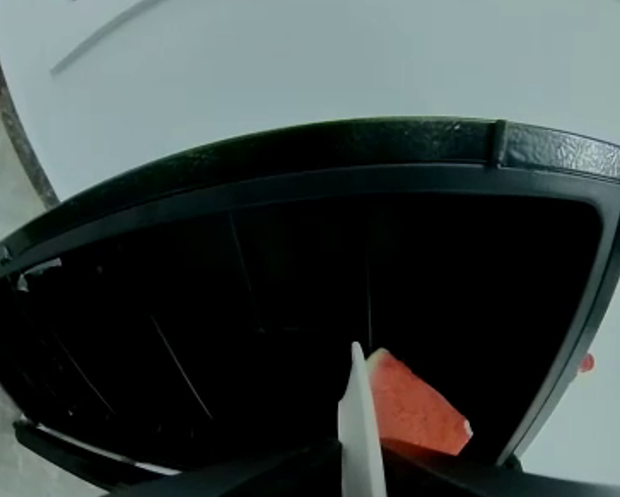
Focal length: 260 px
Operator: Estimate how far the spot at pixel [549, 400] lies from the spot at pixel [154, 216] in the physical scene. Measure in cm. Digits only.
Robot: 33.5
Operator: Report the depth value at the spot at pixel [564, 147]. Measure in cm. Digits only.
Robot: 9.2
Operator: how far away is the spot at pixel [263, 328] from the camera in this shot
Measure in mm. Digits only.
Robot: 537
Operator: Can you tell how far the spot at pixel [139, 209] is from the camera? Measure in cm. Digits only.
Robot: 14.4
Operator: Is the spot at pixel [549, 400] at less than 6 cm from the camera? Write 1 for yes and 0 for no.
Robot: 0
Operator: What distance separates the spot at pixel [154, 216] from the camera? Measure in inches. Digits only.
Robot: 5.7
